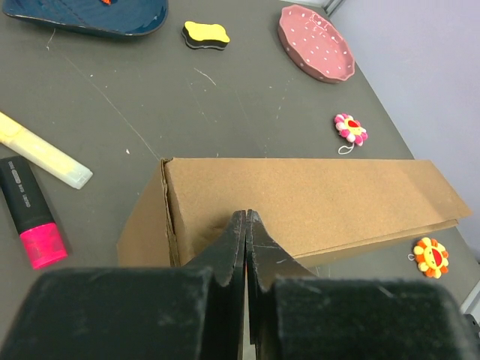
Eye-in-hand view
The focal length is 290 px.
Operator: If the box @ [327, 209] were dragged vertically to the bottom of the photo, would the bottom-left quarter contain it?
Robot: no
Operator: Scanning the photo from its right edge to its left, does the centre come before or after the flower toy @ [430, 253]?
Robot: after
